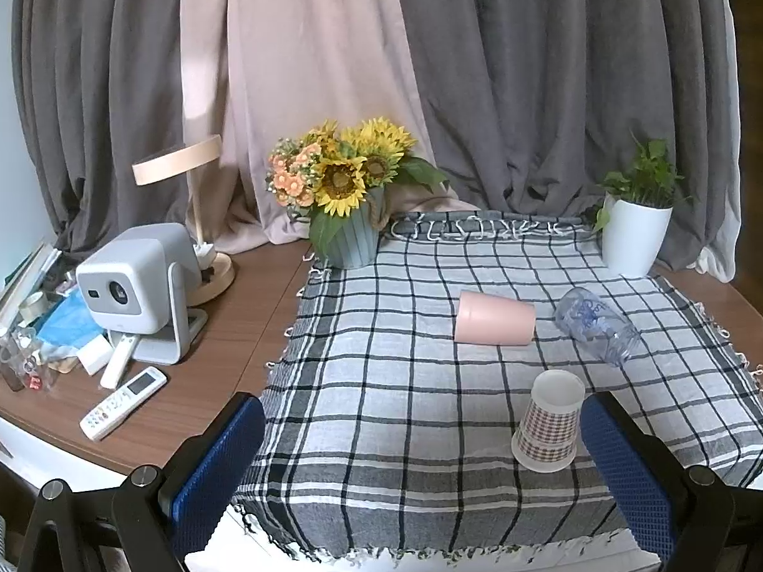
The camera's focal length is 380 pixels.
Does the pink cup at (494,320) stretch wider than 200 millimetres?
No
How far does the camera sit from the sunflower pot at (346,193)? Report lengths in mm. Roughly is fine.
Roughly 573 millimetres.
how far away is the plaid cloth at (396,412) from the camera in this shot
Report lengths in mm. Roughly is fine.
Roughly 432 millimetres.
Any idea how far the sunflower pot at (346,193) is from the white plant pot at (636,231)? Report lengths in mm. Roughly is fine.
Around 518 millimetres, point to point.
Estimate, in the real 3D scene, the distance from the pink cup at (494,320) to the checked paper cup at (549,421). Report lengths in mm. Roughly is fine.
That's roughly 192 millimetres.
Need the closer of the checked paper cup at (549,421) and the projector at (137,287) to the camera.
Closer: the checked paper cup
